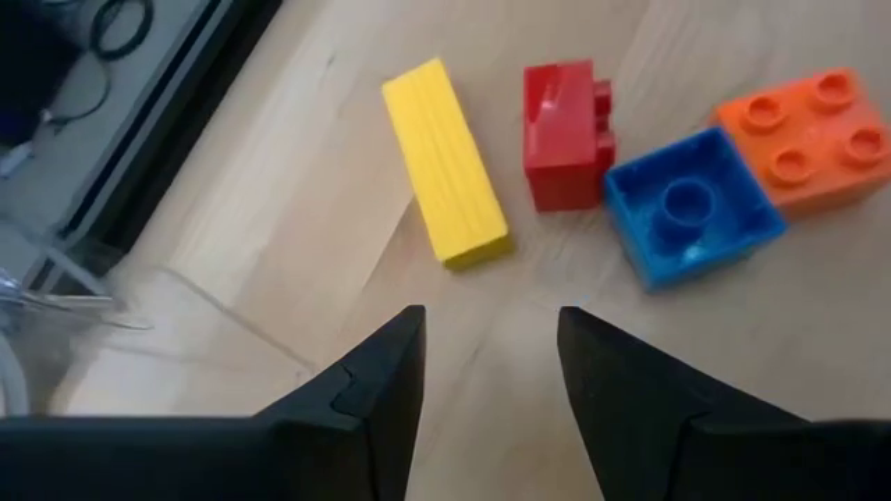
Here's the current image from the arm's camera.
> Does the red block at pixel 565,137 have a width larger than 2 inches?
nope
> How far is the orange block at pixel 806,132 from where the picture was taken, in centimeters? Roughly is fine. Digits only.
11
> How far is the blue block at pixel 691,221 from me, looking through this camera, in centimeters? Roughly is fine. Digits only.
11
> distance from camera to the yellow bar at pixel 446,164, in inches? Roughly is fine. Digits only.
5
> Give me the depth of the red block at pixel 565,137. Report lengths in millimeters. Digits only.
114
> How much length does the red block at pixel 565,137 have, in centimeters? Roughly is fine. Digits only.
4
